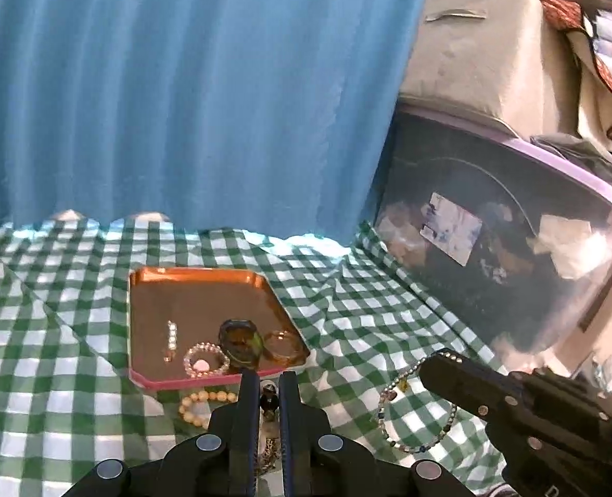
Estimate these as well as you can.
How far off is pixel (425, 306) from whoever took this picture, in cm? 68.9cm
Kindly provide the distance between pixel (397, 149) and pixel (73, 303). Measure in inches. 32.1in
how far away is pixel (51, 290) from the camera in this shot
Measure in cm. 39.7cm
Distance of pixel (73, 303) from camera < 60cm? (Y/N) Y
